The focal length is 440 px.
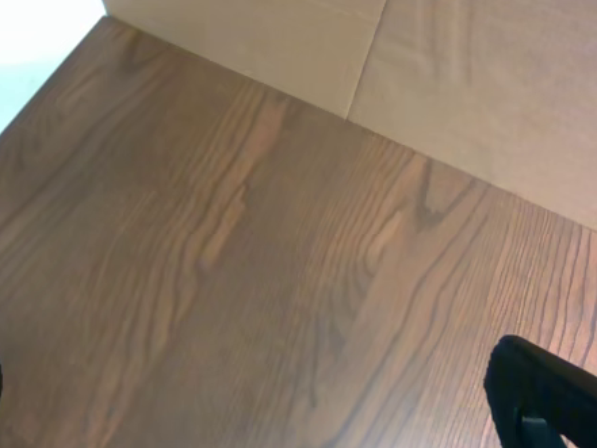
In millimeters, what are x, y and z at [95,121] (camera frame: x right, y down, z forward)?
(-285, -145, 585)

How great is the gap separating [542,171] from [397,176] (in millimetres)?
163

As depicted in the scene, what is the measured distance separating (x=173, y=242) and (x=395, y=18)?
13.85 inches

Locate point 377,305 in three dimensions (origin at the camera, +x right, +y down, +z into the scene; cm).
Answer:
(9.1, 9.6, 53.4)

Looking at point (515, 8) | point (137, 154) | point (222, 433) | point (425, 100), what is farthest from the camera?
point (137, 154)

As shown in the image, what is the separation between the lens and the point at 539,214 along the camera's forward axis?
0.597 metres

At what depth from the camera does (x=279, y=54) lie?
1.848 ft

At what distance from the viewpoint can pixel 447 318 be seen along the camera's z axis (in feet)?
1.766

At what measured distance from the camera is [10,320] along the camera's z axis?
0.483 m

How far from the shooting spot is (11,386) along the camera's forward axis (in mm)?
459

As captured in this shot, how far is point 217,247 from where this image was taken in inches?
21.24

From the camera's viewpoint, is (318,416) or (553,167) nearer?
(318,416)

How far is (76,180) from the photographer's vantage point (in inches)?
21.71

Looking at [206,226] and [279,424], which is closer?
[279,424]

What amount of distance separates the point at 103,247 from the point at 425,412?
420 millimetres

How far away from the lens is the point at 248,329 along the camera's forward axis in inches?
20.01

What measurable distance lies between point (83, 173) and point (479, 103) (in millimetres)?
489

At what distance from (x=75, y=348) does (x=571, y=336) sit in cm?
57.5

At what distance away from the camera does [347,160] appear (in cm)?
60.0

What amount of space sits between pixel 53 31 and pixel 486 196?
631mm

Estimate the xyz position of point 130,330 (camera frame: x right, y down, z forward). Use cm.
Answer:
(-19.5, 12.4, 49.3)

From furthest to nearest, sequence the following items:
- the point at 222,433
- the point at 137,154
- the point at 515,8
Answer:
the point at 137,154 → the point at 222,433 → the point at 515,8

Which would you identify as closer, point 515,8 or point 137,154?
point 515,8
